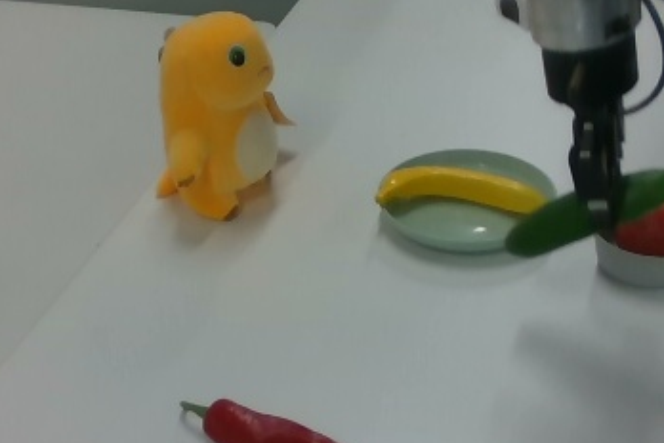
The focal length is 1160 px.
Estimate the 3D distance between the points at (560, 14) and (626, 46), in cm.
6.8
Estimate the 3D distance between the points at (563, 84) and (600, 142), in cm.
5.9
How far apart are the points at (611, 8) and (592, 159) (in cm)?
12.2
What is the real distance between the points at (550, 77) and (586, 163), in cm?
7.8
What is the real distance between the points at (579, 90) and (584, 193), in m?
0.092
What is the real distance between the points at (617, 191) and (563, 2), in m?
0.227
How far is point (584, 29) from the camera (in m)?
0.916
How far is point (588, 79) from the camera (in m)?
0.947
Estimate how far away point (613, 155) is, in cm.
99.1
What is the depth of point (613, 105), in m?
1.003
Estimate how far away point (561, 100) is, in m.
0.972
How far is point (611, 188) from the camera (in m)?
1.004
